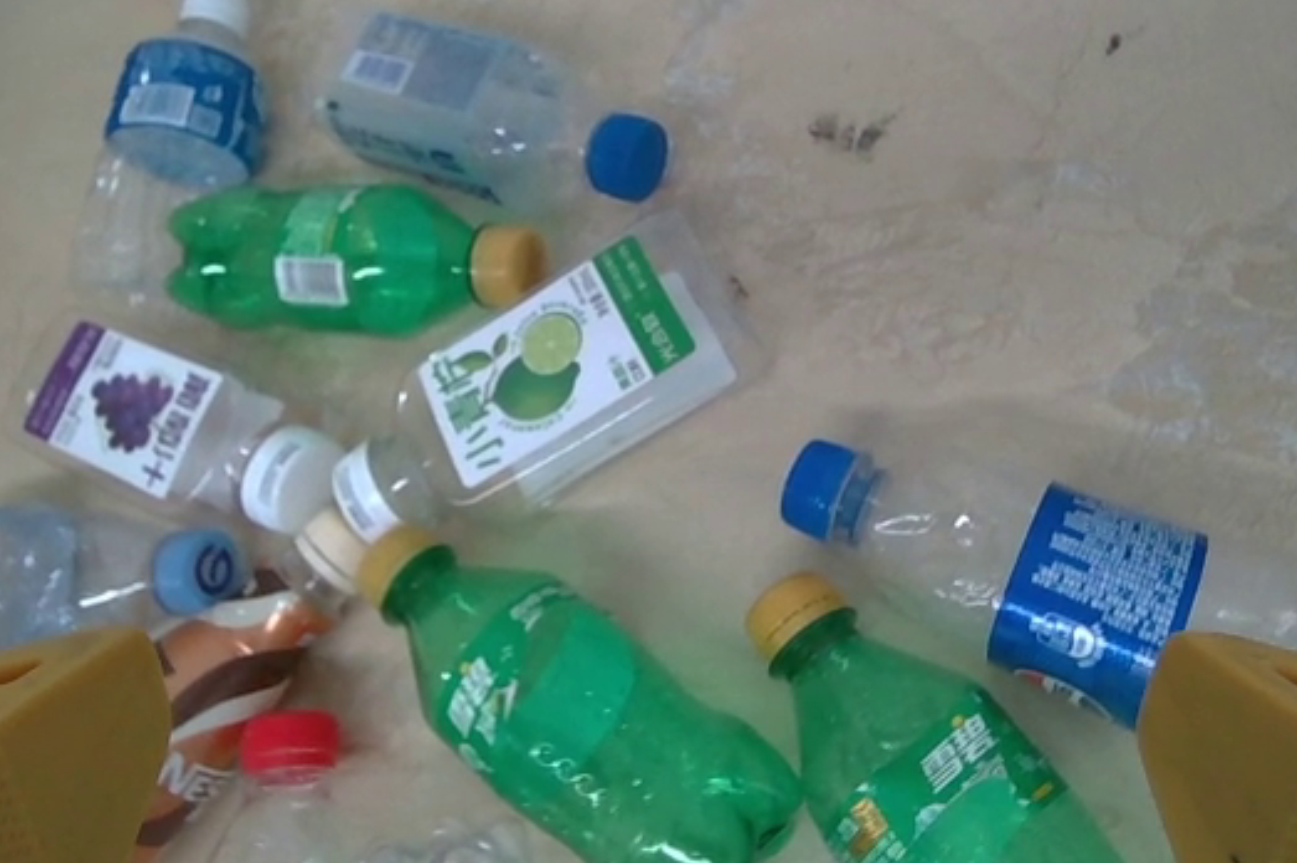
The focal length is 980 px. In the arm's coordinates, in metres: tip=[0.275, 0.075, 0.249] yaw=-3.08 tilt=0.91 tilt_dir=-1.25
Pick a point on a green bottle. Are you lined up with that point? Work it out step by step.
Green bottle: pixel (576, 717)
Spot straight below the gripper: (878, 719)
Gap right in the picture ≈ -0.084 m
Gap up in the picture ≈ 0.000 m
Picture right, in the arm's axes = (cos(yaw), sin(yaw)) = (cos(-3.08), sin(-3.08)) = (-0.998, -0.062)
Picture up, in the arm's axes = (-sin(yaw), cos(yaw)) = (0.062, -0.998)
Move = gap right · picture right + gap up · picture up = -0.084 · (-0.998, -0.062) + 0.000 · (0.062, -0.998) = (0.084, 0.005) m
New position = tip + move = (0.275, 0.075) + (0.084, 0.005) = (0.359, 0.080) m
Distance to move = √(0.084² + 0.005²) = 0.084 m
Lined up (within 0.02 m)? 0.084 ≥ 0.02, so no
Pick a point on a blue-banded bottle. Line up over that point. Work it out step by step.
Blue-banded bottle: pixel (1072, 593)
Spot straight below the gripper: (878, 719)
Gap right in the picture ≈ 0.053 m
Gap up in the picture ≈ 0.029 m
Picture right, in the arm's axes = (cos(yaw), sin(yaw)) = (cos(-3.08), sin(-3.08)) = (-0.998, -0.062)
Picture up, in the arm's axes = (-sin(yaw), cos(yaw)) = (0.062, -0.998)
Move = gap right · picture right + gap up · picture up = 0.053 · (-0.998, -0.062) + 0.029 · (0.062, -0.998) = (-0.051, -0.032) m
New position = tip + move = (0.275, 0.075) + (-0.051, -0.032) = (0.224, 0.043) m
Distance to move = √((-0.051)² + (-0.032)²) = 0.060 m
Lined up already (within 0.02 m)? 0.060 ≥ 0.02, so no
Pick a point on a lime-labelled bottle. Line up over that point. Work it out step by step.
Lime-labelled bottle: pixel (561, 368)
Spot straight below the gripper: (878, 719)
Gap right in the picture ≈ -0.097 m
Gap up in the picture ≈ 0.112 m
Picture right, in the arm's axes = (cos(yaw), sin(yaw)) = (cos(-3.08), sin(-3.08)) = (-0.998, -0.062)
Picture up, in the arm's axes = (-sin(yaw), cos(yaw)) = (0.062, -0.998)
Move = gap right · picture right + gap up · picture up = -0.097 · (-0.998, -0.062) + 0.112 · (0.062, -0.998) = (0.104, -0.106) m
New position = tip + move = (0.275, 0.075) + (0.104, -0.106) = (0.379, -0.031) m
Distance to move = √(0.104² + (-0.106)²) = 0.148 m
Lined up already (within 0.02 m)? 0.148 ≥ 0.02, so no
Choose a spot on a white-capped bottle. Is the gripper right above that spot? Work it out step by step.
White-capped bottle: pixel (179, 122)
Spot straight below the gripper: (878, 719)
Gap right in the picture ≈ -0.277 m
Gap up in the picture ≈ 0.240 m
Picture right, in the arm's axes = (cos(yaw), sin(yaw)) = (cos(-3.08), sin(-3.08)) = (-0.998, -0.062)
Picture up, in the arm's axes = (-sin(yaw), cos(yaw)) = (0.062, -0.998)
Move = gap right · picture right + gap up · picture up = -0.277 · (-0.998, -0.062) + 0.240 · (0.062, -0.998) = (0.291, -0.222) m
New position = tip + move = (0.275, 0.075) + (0.291, -0.222) = (0.566, -0.147) m
Distance to move = √(0.291² + (-0.222)²) = 0.366 m
Lined up (within 0.02 m)? 0.366 ≥ 0.02, so no
